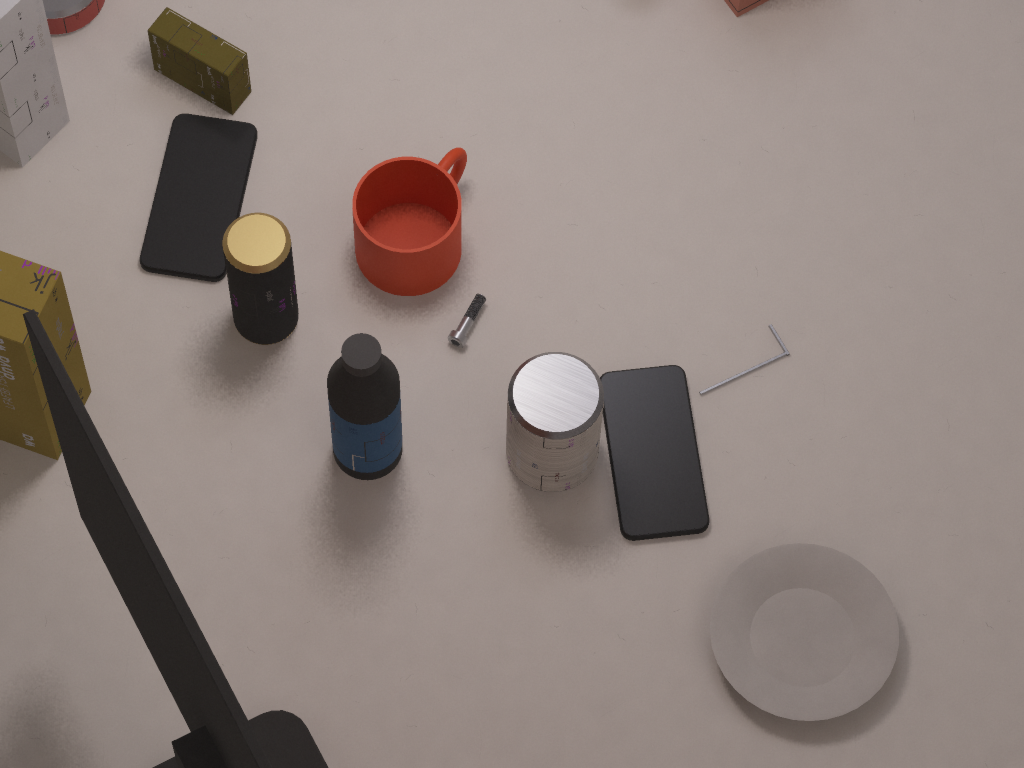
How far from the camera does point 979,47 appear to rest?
2619 mm

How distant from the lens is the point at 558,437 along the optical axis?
2339 mm

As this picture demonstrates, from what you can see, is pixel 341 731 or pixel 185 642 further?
pixel 341 731

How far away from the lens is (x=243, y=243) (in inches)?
93.54

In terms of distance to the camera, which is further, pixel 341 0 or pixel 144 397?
pixel 341 0

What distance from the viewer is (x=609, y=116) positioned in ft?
8.479

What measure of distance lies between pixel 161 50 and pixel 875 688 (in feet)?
2.598

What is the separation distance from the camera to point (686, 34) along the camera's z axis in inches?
103.16

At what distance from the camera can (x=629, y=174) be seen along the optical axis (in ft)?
8.402

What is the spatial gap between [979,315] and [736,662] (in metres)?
0.371

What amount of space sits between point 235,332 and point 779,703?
1.755 feet

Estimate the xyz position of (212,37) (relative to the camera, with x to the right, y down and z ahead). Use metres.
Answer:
(-0.247, -0.286, 2.537)

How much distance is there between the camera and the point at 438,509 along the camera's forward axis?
2428 mm

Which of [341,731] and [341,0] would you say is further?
[341,0]

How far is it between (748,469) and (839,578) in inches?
4.67

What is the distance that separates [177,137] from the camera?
256.0 centimetres

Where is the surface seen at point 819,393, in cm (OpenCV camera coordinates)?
(24.8, 0.8, 247.7)
